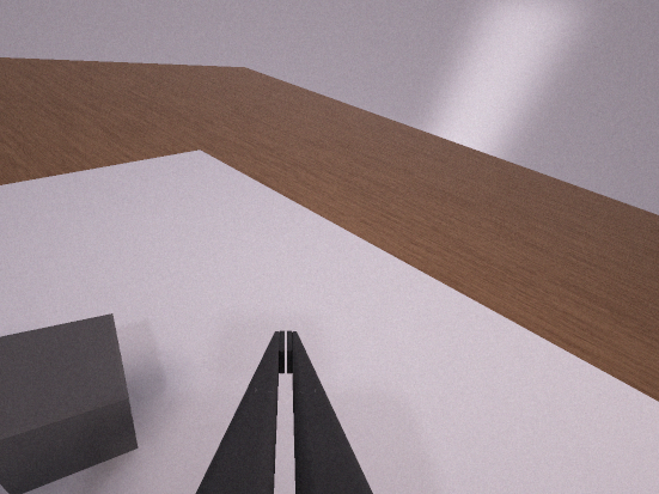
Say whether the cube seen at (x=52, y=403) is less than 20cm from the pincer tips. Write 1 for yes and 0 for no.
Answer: 1
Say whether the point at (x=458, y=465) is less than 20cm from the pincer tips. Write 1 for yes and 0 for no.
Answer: 1
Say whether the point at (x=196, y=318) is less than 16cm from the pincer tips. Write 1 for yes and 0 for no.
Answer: 1
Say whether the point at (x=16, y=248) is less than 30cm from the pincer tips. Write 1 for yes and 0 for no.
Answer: 1
